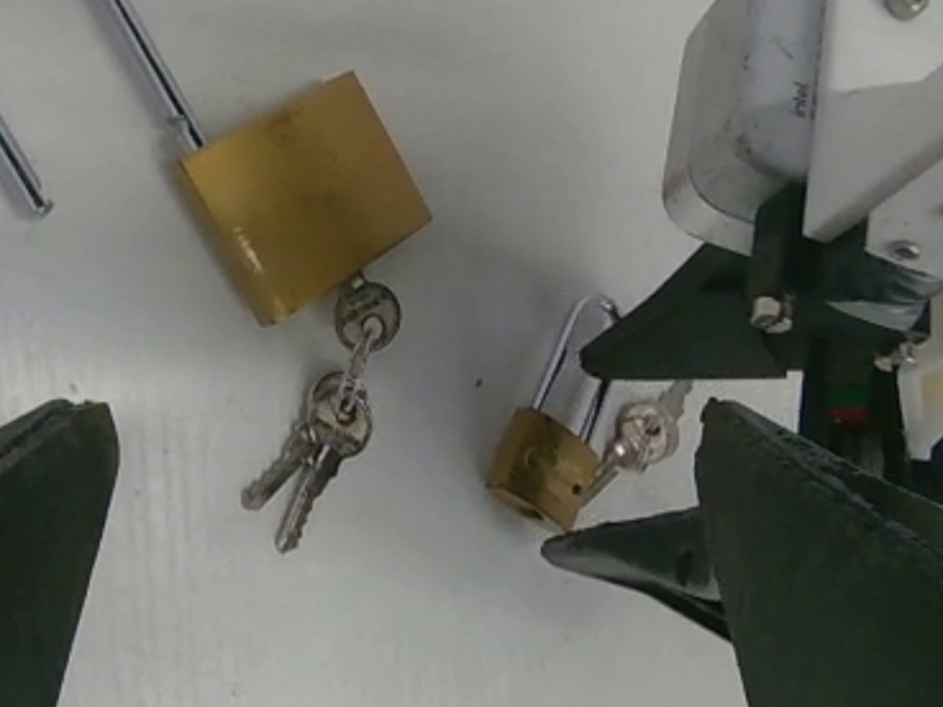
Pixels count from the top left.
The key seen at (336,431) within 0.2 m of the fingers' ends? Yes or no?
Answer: yes
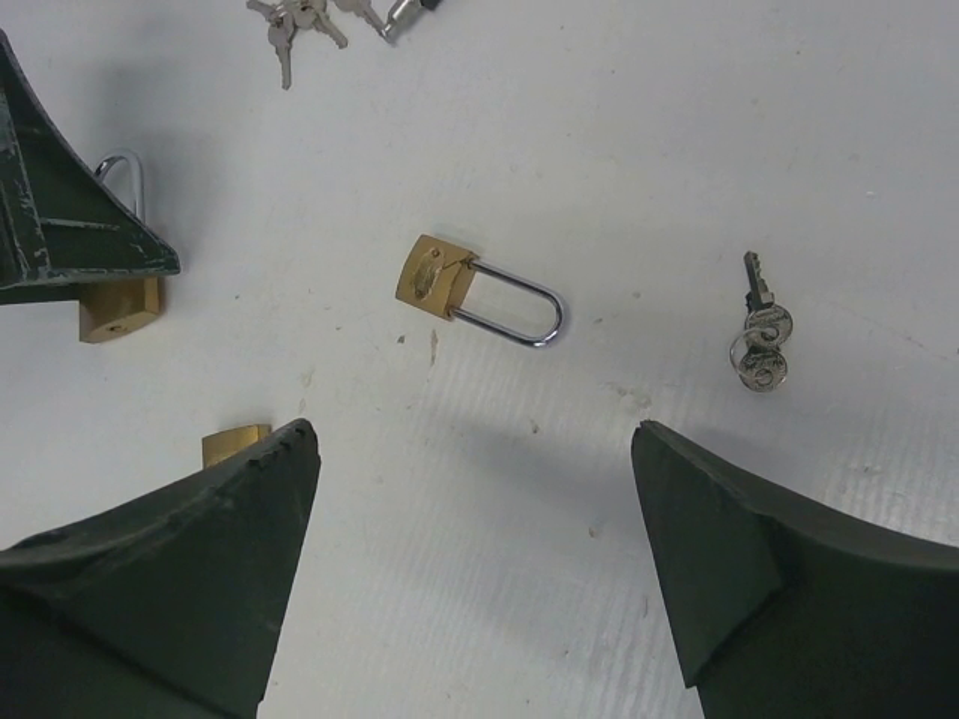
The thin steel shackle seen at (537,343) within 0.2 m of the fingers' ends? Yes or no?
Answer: yes
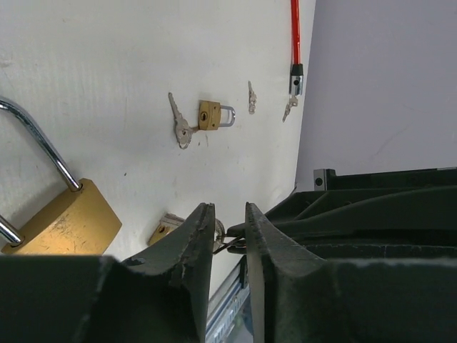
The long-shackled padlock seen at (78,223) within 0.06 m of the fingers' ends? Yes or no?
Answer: no
